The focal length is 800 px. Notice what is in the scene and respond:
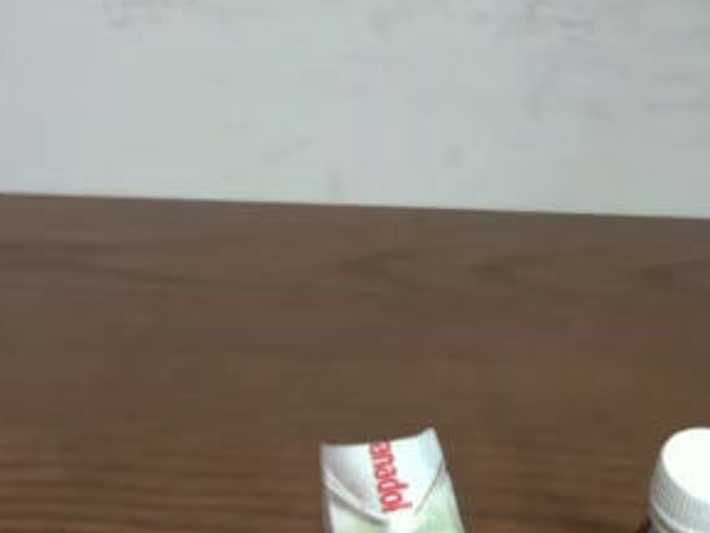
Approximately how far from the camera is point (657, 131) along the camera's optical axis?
56.8 cm

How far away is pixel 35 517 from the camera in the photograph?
0.351 metres

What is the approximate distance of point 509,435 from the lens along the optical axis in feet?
1.238

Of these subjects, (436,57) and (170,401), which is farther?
(436,57)

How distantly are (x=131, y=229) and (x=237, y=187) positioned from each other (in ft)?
0.265

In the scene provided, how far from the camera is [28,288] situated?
1.725 feet

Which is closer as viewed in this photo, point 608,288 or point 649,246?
point 608,288

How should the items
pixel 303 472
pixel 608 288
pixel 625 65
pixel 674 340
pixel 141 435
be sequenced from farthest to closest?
pixel 625 65 → pixel 608 288 → pixel 674 340 → pixel 141 435 → pixel 303 472

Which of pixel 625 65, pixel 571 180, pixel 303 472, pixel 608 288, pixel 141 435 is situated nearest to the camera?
pixel 303 472

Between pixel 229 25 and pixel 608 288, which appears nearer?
pixel 608 288

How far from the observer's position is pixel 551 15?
54.3 centimetres

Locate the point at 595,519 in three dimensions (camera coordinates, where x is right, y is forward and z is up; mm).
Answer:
(102, 323, -108)

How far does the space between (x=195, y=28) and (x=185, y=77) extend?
35 millimetres

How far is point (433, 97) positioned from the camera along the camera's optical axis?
579mm

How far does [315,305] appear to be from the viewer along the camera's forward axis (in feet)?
1.627

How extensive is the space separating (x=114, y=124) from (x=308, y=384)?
0.289 m

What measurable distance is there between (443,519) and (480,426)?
10.4cm

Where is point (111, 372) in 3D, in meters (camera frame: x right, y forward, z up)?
(-0.122, 0.443, -0.056)

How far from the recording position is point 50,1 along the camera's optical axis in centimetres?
58.6

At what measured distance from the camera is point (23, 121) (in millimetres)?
627

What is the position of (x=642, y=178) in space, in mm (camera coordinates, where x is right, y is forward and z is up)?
(219, 587, 69)

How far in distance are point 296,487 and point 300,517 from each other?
0.018m

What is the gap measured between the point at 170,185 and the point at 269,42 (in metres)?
0.134
